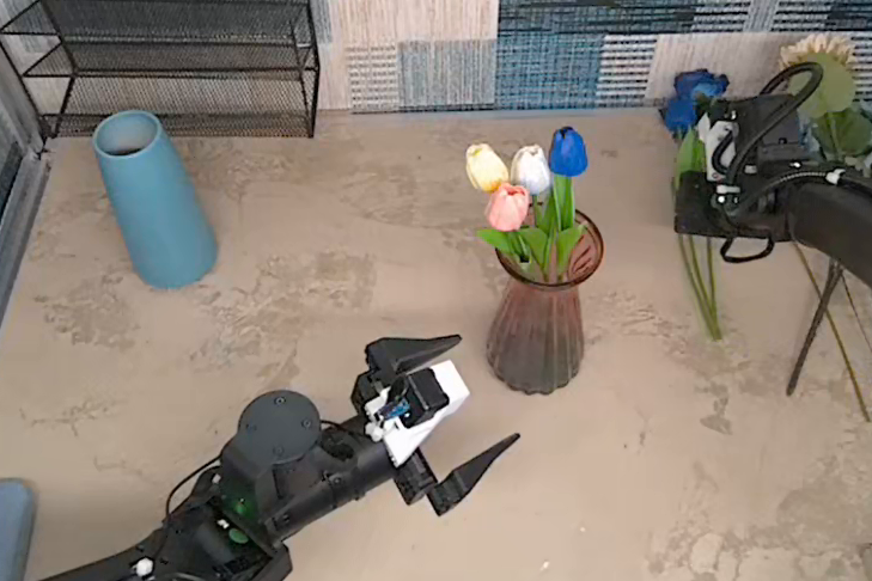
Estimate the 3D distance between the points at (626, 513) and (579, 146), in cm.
37.5
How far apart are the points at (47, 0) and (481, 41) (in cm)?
54.2
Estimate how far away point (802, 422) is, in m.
0.958
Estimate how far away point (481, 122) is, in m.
1.258
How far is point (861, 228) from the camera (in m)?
0.685
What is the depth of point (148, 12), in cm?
113.6
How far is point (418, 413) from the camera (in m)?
0.630
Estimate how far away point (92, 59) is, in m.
1.164
